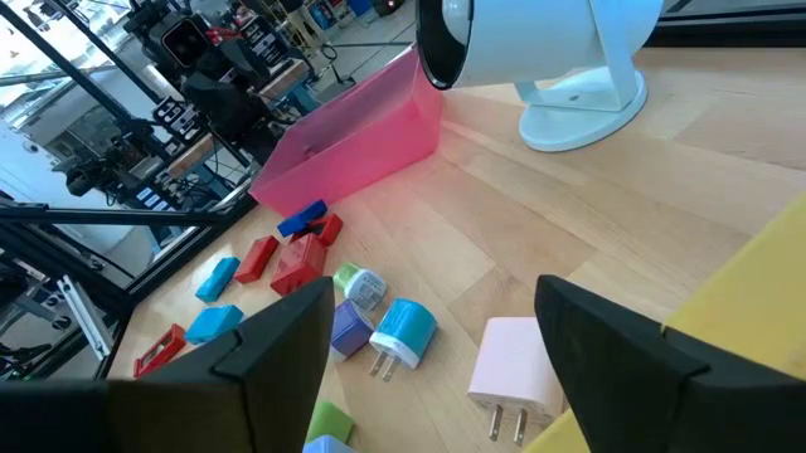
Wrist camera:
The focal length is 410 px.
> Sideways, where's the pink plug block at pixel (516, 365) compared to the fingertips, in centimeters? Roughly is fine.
Estimate: 4 cm right.
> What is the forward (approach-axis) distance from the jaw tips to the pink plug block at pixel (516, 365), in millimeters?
Something like 63 mm.
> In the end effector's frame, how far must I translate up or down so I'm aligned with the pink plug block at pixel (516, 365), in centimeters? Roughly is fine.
Move 7 cm down.
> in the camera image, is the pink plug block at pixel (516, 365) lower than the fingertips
Yes.
